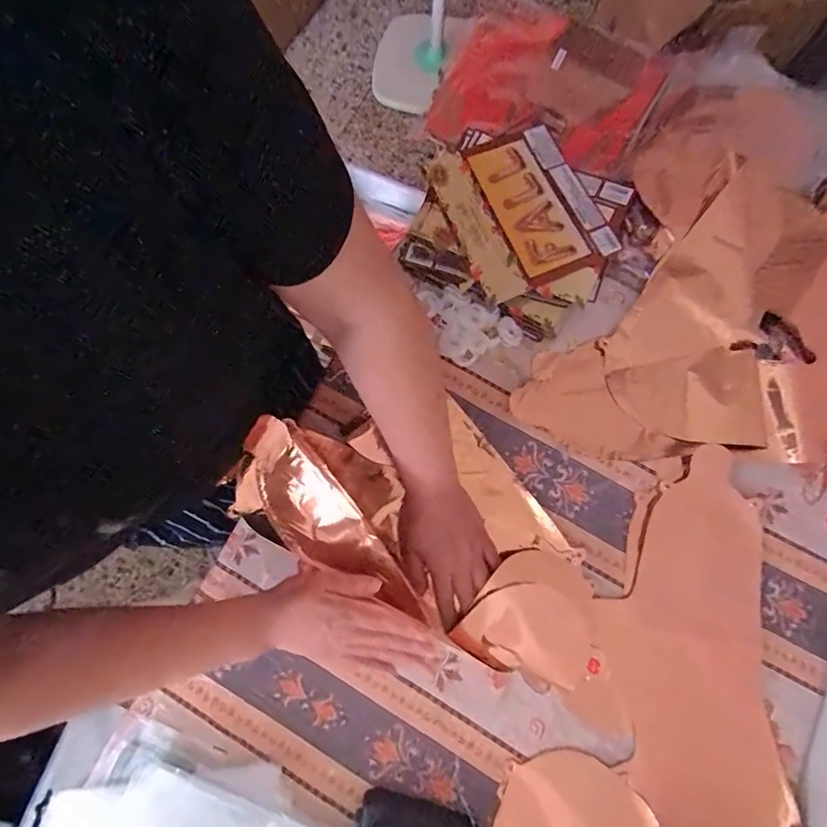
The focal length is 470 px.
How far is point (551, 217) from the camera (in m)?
0.532
